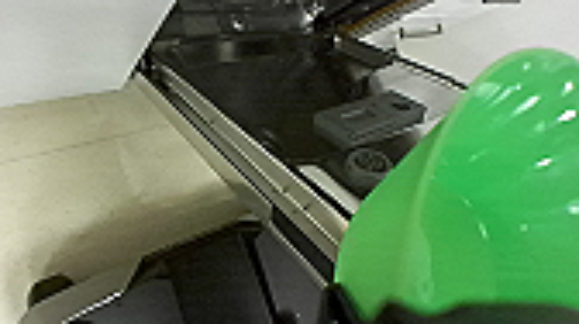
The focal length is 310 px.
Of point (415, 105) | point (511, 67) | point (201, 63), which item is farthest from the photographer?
point (201, 63)

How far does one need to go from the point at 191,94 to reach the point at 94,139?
435 millimetres

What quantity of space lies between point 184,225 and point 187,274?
0.804 ft

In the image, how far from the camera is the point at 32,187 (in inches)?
27.66

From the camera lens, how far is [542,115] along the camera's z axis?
159mm

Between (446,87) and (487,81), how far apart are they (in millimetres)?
561

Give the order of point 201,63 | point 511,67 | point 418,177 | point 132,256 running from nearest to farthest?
point 418,177
point 511,67
point 201,63
point 132,256

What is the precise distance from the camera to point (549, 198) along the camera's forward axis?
0.173 m

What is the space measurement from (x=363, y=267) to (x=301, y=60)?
2.251ft

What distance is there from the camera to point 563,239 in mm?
169

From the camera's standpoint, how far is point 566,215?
0.557ft

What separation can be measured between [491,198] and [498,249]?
30 mm

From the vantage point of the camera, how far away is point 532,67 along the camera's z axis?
0.144 meters

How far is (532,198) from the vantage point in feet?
0.578

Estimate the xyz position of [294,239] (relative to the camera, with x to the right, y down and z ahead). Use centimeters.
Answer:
(0.6, 8.6, 34.5)

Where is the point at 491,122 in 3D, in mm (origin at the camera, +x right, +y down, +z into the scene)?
(103, -20, 159)

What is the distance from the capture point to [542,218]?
6.89 inches

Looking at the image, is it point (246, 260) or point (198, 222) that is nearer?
point (246, 260)

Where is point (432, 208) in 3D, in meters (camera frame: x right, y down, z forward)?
(0.081, 0.026, 0.176)

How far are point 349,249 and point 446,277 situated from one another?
72 mm

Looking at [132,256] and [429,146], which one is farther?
[132,256]

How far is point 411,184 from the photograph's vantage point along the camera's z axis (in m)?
0.116

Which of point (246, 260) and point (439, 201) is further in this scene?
point (246, 260)
